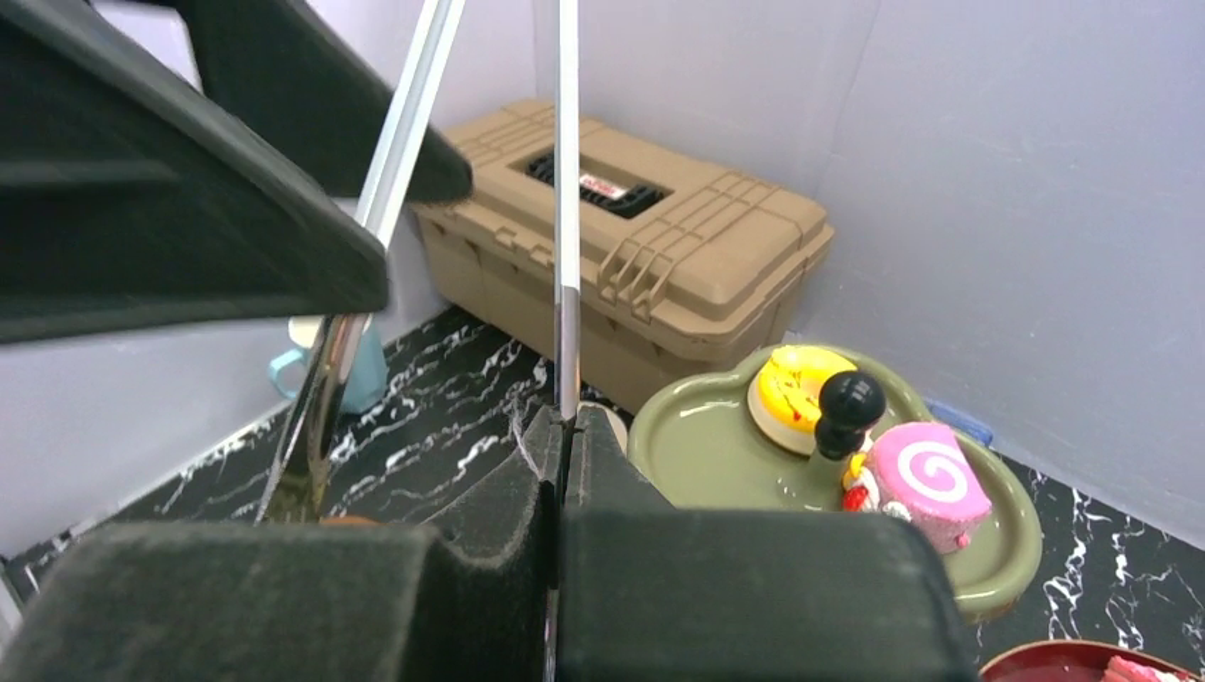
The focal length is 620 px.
Operator: Is the black knob slimmer than 0.05m?
a) Yes b) No
Robot: a)
Operator: Give the horizontal direction the black knob has to move in to be centred in the image.
a) right b) left
Robot: b)
Operator: Measured from the camera's view, what's the offset of the black knob seen at (851, 391) from the yellow donut seen at (800, 365) in left/right, up/down and forward/back? Answer in meters.
Robot: Right by 0.000m, down by 0.009m and back by 0.070m
